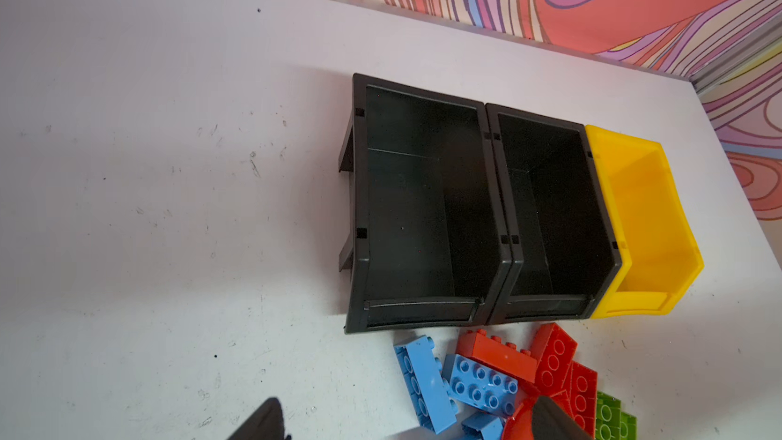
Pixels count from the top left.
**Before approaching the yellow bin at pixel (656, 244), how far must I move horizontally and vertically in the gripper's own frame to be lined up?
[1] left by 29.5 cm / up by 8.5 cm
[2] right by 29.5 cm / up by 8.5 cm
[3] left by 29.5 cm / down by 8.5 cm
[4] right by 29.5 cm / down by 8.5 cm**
[4]

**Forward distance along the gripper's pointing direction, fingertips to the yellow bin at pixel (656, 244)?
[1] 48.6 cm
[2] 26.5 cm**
[2]

